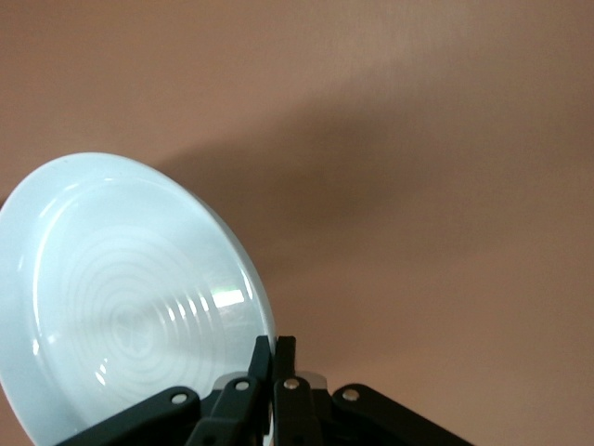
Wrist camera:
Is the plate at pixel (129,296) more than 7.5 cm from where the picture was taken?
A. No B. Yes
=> B. Yes
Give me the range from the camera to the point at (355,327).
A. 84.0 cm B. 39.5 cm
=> B. 39.5 cm
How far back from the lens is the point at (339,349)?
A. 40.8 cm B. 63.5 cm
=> A. 40.8 cm
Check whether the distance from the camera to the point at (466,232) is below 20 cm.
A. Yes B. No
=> B. No
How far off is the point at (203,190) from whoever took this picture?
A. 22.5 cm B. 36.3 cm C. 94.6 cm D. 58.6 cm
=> B. 36.3 cm
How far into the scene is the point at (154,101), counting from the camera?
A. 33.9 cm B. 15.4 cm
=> A. 33.9 cm
